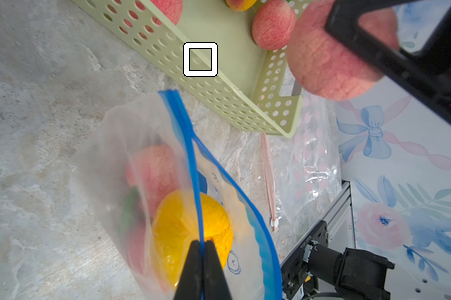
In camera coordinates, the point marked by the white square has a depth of 17 centimeters.
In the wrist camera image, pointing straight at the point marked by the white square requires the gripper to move up.
